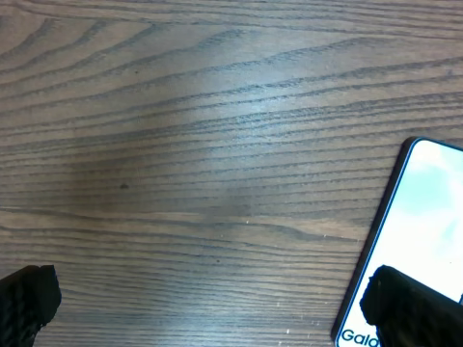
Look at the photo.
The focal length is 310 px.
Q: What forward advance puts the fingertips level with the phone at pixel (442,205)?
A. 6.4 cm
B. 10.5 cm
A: B. 10.5 cm
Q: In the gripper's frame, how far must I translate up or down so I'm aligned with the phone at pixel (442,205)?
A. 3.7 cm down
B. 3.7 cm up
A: A. 3.7 cm down
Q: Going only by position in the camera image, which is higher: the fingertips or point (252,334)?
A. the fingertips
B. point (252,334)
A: A. the fingertips
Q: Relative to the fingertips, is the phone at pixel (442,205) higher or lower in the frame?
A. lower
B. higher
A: B. higher
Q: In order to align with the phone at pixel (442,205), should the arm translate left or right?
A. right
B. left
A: A. right
